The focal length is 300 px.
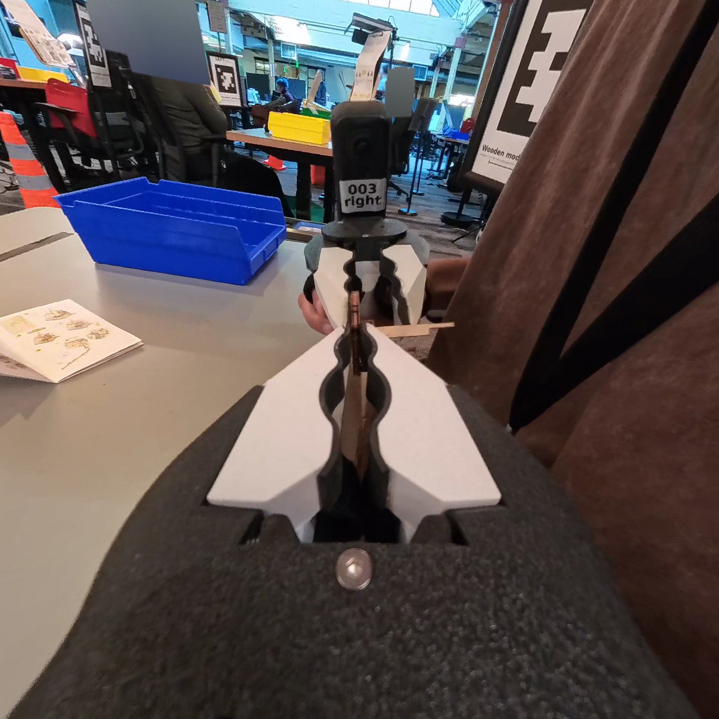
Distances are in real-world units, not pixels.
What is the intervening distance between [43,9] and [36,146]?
15.012ft

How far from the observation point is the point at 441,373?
0.295 meters

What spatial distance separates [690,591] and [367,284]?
9.74 inches

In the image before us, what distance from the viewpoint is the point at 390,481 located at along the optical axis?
2.75 inches

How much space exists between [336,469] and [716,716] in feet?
0.566

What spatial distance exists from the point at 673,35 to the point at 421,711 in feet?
0.863

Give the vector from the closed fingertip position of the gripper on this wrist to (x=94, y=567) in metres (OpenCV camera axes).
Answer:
(-0.176, 0.153, 0.048)

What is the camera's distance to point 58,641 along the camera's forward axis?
0.173m

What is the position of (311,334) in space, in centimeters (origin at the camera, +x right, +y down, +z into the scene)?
(-7.0, -3.6, 43.8)

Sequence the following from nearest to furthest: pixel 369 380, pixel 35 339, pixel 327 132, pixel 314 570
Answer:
1. pixel 314 570
2. pixel 369 380
3. pixel 35 339
4. pixel 327 132

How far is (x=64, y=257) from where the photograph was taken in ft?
1.718

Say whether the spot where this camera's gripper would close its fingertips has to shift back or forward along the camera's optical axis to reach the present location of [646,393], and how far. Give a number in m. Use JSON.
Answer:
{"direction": "back", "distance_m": 0.024}

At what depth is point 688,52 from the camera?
0.442 feet

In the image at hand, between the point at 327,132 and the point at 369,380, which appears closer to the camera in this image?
the point at 369,380

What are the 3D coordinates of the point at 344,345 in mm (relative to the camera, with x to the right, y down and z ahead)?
(-6, -6, 120)

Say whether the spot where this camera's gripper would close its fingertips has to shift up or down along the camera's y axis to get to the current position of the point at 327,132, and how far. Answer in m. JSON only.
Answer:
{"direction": "up", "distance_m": 1.246}

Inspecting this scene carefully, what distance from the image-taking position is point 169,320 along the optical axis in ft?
1.383

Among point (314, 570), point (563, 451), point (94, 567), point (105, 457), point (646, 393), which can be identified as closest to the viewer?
point (314, 570)

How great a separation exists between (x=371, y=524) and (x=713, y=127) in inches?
11.15

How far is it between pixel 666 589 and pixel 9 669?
323mm

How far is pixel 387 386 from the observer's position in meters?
0.097

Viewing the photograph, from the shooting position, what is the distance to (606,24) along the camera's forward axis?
181 mm

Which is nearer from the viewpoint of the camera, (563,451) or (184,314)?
(563,451)

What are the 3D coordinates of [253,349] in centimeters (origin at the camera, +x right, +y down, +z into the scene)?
(-13.8, -1.3, 39.5)

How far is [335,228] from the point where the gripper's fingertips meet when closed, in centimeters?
14.5

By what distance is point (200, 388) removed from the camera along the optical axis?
333 mm

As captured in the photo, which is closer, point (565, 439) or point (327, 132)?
point (565, 439)
